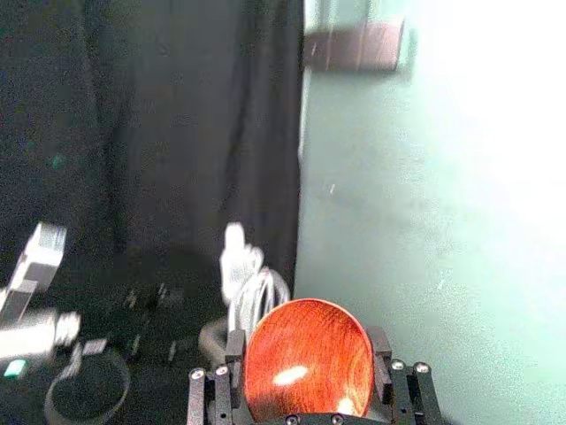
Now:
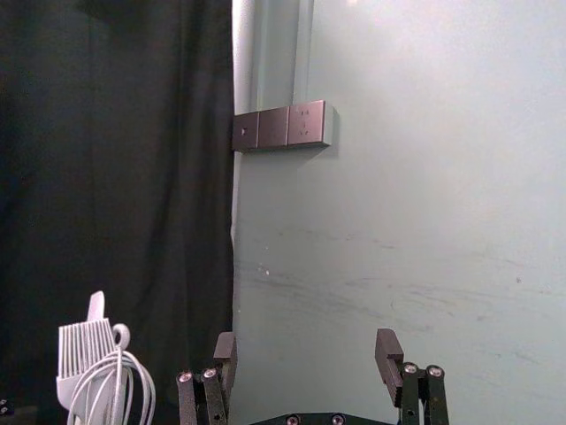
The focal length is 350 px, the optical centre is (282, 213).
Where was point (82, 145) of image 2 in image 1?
[168, 71]
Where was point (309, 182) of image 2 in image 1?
[379, 106]
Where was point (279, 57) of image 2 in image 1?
out of view
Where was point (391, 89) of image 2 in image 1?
[479, 9]
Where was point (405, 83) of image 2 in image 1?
out of view
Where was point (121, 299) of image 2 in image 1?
[206, 208]
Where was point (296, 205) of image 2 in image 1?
[364, 129]
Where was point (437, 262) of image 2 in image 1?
[498, 193]
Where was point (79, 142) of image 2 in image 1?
[165, 68]
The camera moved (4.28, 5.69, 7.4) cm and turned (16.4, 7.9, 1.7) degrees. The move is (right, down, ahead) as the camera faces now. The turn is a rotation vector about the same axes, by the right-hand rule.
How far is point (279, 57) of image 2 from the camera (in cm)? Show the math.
In image 1: out of view, so can't triangulate
Depth by eye ≈ 83.8 cm
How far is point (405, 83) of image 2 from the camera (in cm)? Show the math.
In image 1: out of view, so can't triangulate
Depth by eye ≈ 64.3 cm
